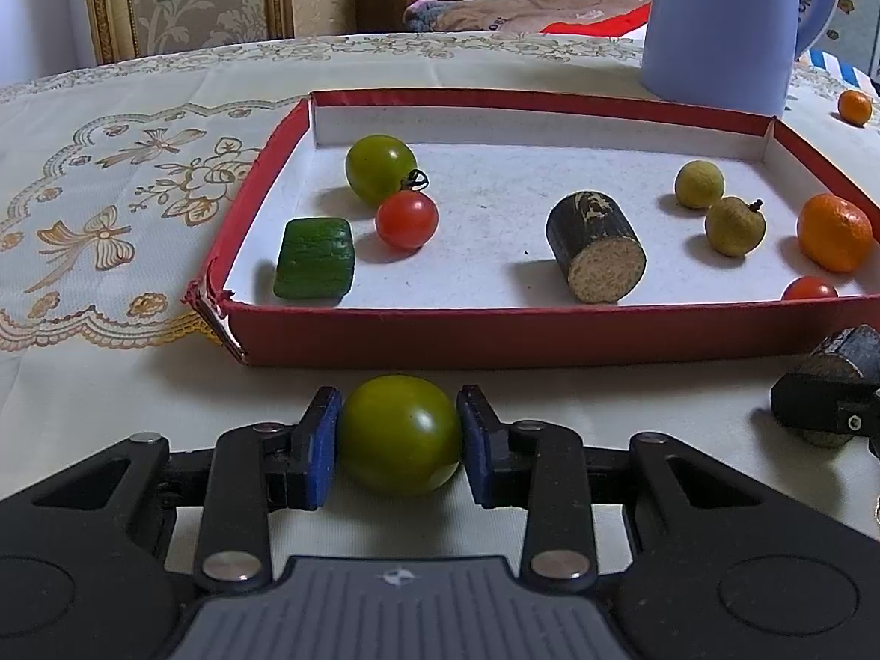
<question>Could you estimate how far the red cherry tomato at pixel (408, 216) is from the camera (cm)? Roughly is fine. Just the number.</question>
<answer>23</answer>
<question>Which one is closer to the lens, the blue kettle at pixel (724, 37) or the small orange at pixel (833, 230), in this image?</question>
<answer>small orange</answer>
<question>Looking at the red cherry tomato at pixel (408, 216), how wide is it (cm)? Roughly is fine. Just the number.</question>
<answer>3</answer>
<question>Find the depth of the green tomato at pixel (400, 425). In cm, please. Roughly is fine. Just the number.</question>
<answer>13</answer>
